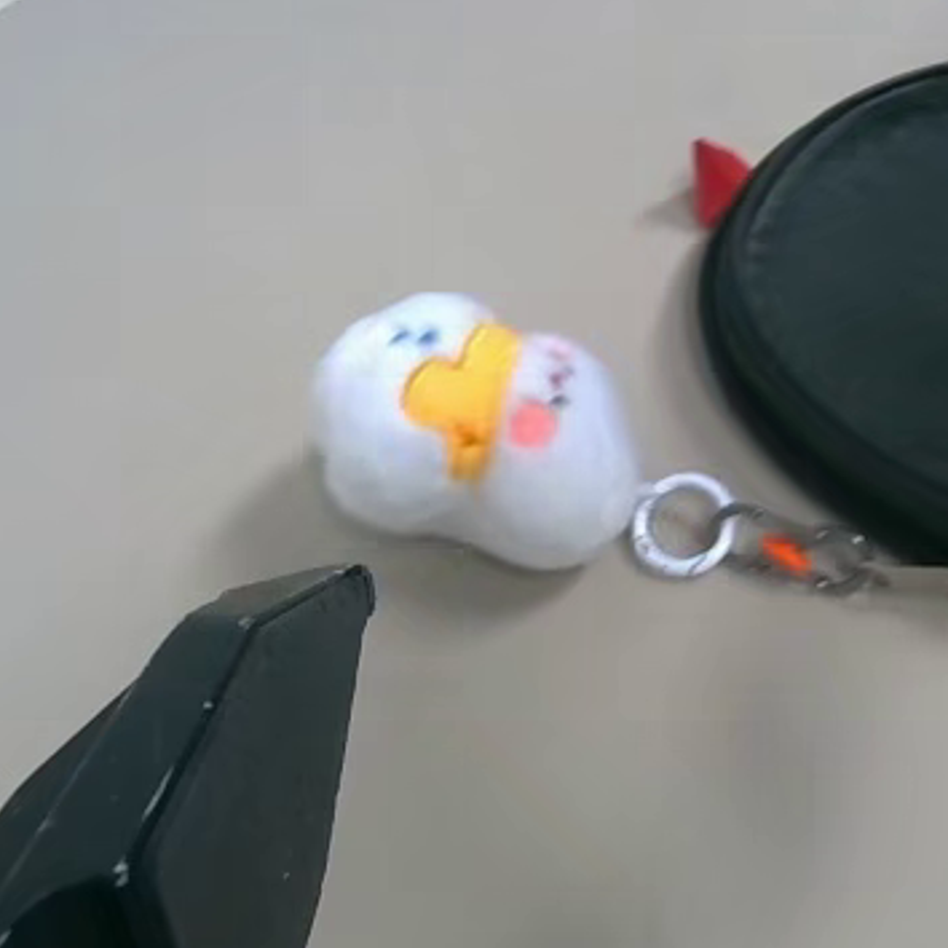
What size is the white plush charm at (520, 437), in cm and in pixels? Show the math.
Physical span ≈ 6.3 cm
Endpoints: (313, 385), (635, 467)
Span in the image = √((635 − 313)² + (467 − 385)²) = 332 px
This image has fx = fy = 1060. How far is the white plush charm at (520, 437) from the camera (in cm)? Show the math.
Distance = focal length × physical span ÷ span in the image = 1060 × 6.3 ÷ 332 = 20.1 cm
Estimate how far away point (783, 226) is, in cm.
25.9
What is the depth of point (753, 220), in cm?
26.2
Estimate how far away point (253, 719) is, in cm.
7.2
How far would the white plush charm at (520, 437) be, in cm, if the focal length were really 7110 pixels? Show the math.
Distance = focal length × physical span ÷ span in the image = 7110 × 6.3 ÷ 332 = 134.9 cm
